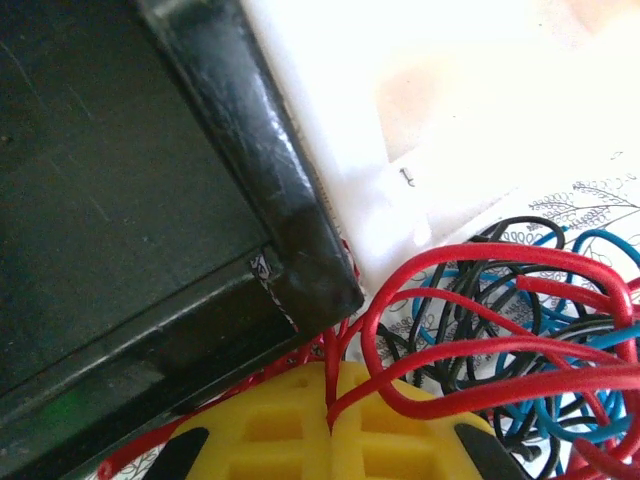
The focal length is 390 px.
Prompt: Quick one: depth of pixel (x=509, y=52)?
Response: 12 cm

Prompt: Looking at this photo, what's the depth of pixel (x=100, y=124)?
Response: 7 cm

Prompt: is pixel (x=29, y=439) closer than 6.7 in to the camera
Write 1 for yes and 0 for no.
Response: 1

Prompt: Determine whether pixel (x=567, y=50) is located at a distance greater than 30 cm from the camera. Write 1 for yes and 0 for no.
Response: 0

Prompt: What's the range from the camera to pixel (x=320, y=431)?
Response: 6 cm

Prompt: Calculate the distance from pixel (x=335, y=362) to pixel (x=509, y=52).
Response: 11 cm

